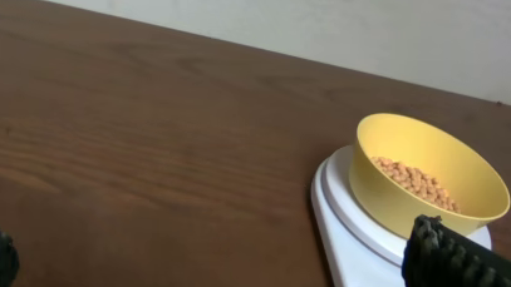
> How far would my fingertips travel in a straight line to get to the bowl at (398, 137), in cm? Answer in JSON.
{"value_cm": 32.3}
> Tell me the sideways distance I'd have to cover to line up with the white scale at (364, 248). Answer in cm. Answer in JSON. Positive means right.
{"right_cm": 11.4}
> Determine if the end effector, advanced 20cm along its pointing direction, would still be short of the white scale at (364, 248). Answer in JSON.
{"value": false}
